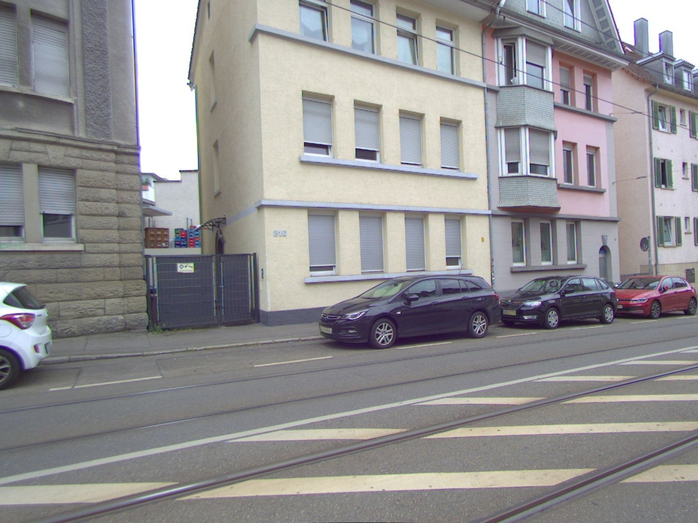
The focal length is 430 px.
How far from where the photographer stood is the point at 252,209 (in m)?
12.5

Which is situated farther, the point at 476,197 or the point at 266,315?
the point at 476,197

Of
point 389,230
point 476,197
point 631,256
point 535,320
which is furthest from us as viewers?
point 631,256

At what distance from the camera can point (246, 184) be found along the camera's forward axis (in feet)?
42.3

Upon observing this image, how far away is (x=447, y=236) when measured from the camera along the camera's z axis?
15.2m

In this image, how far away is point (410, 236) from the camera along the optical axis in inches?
566

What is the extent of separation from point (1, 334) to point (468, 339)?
26.5 ft

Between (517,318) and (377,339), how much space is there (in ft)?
16.3

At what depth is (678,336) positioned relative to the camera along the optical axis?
9.12 meters

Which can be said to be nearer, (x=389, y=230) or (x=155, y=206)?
(x=389, y=230)

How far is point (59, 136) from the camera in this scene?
383 inches

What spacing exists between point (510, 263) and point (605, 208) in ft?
22.2

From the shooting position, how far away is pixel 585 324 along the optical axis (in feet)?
38.5

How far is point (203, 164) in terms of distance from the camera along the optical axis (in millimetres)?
18787

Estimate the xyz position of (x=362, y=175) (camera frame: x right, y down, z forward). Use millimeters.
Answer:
(423, -2537, 13261)

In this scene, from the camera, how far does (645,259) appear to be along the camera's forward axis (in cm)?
2127

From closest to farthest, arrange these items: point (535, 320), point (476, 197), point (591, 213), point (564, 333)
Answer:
1. point (564, 333)
2. point (535, 320)
3. point (476, 197)
4. point (591, 213)

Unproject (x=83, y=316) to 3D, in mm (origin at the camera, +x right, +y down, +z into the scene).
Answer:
(-5982, 1187, 9964)

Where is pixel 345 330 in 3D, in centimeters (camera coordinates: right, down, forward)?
(-6, 134, 868)

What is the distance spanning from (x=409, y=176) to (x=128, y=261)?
8565mm

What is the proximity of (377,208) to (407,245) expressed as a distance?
5.63ft

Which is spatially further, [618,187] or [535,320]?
[618,187]

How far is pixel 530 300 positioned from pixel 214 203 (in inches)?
472
